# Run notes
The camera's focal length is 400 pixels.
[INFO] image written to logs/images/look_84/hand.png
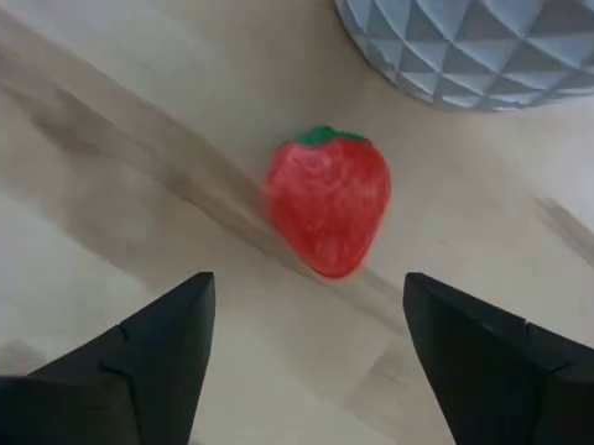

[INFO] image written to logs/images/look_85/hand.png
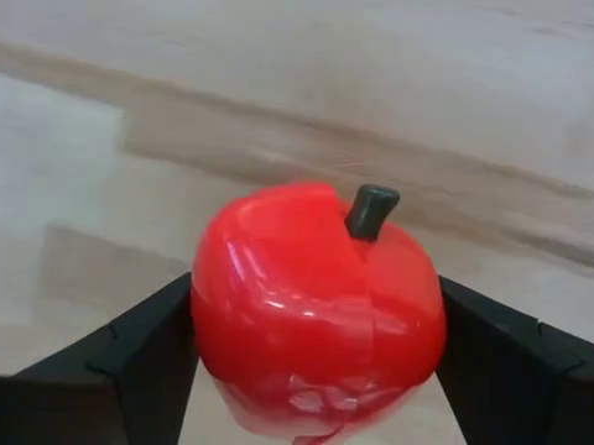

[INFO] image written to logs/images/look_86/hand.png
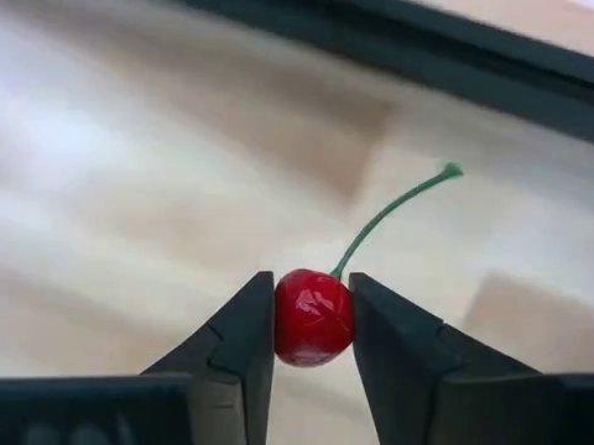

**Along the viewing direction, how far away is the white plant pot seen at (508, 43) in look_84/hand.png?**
101 mm.

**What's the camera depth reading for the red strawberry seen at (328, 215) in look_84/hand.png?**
130 mm.

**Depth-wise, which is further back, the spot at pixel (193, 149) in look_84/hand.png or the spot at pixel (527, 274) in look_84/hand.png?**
The spot at pixel (527, 274) in look_84/hand.png.

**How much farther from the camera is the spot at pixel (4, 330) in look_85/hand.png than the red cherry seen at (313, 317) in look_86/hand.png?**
45 mm.

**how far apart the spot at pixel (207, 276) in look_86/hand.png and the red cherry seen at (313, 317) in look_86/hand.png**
80 mm.

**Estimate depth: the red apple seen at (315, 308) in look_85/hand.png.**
74 mm.

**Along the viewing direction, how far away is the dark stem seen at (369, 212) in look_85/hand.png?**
83 mm.

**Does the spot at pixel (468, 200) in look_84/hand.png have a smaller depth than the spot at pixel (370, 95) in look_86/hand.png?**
Nope.

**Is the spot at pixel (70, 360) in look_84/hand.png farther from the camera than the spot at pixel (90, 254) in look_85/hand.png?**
Nope.

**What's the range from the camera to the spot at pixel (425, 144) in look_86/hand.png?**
144 mm.

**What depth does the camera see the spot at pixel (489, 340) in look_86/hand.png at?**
158 mm.

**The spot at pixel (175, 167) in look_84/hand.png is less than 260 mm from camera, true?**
Yep.

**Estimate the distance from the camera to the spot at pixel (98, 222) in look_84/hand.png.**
148 mm.

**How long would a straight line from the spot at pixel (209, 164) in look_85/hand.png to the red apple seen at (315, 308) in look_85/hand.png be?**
70 mm.

